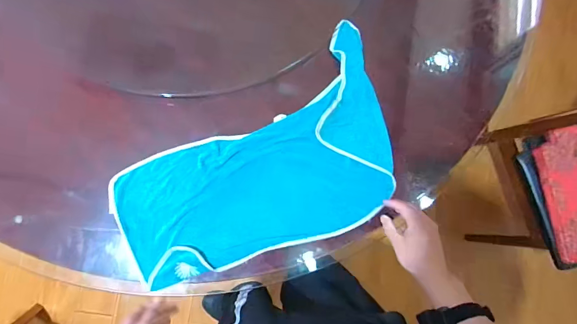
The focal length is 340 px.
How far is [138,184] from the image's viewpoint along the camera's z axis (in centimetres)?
64.5

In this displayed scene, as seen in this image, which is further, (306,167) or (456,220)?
(456,220)

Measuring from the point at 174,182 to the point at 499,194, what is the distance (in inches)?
58.75

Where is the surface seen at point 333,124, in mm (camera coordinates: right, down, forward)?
(88, -74, 690)

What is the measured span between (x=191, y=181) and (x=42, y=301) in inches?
43.83

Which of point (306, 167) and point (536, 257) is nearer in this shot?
point (306, 167)

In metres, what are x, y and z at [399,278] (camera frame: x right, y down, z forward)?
(0.215, 0.229, 0.681)

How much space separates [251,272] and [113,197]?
29.8 centimetres

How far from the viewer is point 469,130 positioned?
2.508 ft

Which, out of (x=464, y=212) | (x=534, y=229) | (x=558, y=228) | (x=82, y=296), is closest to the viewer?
(x=558, y=228)

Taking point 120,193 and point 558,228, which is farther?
point 558,228

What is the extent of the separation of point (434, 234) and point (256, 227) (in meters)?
0.314

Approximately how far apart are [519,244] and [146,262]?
60.24 inches

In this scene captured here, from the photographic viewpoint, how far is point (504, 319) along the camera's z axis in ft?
5.466

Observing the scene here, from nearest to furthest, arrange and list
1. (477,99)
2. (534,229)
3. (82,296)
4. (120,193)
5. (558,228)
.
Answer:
(120,193) < (477,99) < (558,228) < (534,229) < (82,296)

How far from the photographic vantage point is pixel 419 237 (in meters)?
0.586

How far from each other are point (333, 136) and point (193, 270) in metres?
0.375

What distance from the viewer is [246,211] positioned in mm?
664

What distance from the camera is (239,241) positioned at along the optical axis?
2.147ft

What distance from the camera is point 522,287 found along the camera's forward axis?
153.2 cm

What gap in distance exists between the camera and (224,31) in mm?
765

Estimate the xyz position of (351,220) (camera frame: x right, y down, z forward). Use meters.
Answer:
(0.120, 0.114, 0.674)

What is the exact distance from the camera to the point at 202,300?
1.345m
